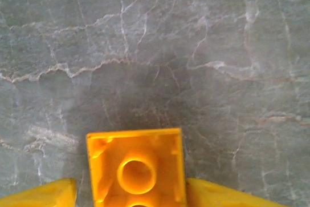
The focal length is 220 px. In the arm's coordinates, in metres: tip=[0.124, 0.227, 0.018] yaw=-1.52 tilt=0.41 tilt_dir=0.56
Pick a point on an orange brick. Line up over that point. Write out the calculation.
Orange brick: at (135, 190)
Spot straight below the gripper: (131, 189)
Offset right in the image ≈ 0.004 m
Offset up in the image ≈ 0.005 m
Image right, in the arm's axes = (cos(yaw), sin(yaw)) = (cos(-1.52), sin(-1.52)) = (0.051, -0.999)
Image up, in the arm's axes = (-sin(yaw), cos(yaw)) = (0.999, 0.051)
Move = offset right · image right + offset up · image up = 0.004 · (0.051, -0.999) + 0.005 · (0.999, 0.051) = (0.005, -0.004) m
New position = tip + move = (0.124, 0.227) + (0.005, -0.004) = (0.129, 0.223) m
Distance to move = √(0.005² + (-0.004)²) = 0.006 m
Already lined up (within 0.02 m)? 0.006 < 0.02, so yes
